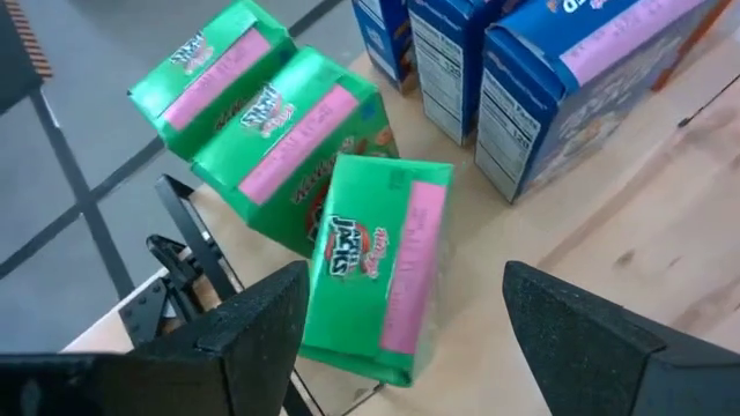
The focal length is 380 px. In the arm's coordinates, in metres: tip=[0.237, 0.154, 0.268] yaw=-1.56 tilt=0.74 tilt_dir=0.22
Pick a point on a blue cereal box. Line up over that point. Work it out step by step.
Blue cereal box: pixel (579, 53)
Going straight down, the gripper lands at: (409, 279)
Offset right in the image ~ 0.061 m
Offset up in the image ~ 0.072 m
Image right, in the arm's axes = (cos(yaw), sin(yaw)) = (cos(-1.56), sin(-1.56)) = (0.011, -1.000)
Image up, in the arm's axes = (-sin(yaw), cos(yaw)) = (1.000, 0.011)
Move = offset right * image right + offset up * image up = 0.061 * (0.011, -1.000) + 0.072 * (1.000, 0.011) = (0.073, -0.060) m
New position = tip + move = (0.237, 0.154) + (0.073, -0.060) = (0.310, 0.094) m
Distance to move = sqrt(0.073**2 + (-0.060)**2) = 0.094 m
Lined up before moving (within 0.02 m)? 0.094 >= 0.02, so no
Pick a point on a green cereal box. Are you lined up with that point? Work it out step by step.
Green cereal box: pixel (315, 117)
Going straight down, the gripper lands at: (409, 279)
Offset right in the image ~ -0.032 m
Offset up in the image ~ 0.062 m
Image right, in the arm's axes = (cos(yaw), sin(yaw)) = (cos(-1.56), sin(-1.56)) = (0.011, -1.000)
Image up, in the arm's axes = (-sin(yaw), cos(yaw)) = (1.000, 0.011)
Move = offset right * image right + offset up * image up = -0.032 * (0.011, -1.000) + 0.062 * (1.000, 0.011) = (0.062, 0.033) m
New position = tip + move = (0.237, 0.154) + (0.062, 0.033) = (0.299, 0.187) m
Distance to move = sqrt(0.062**2 + 0.033**2) = 0.070 m
Lined up (within 0.02 m)? 0.070 >= 0.02, so no
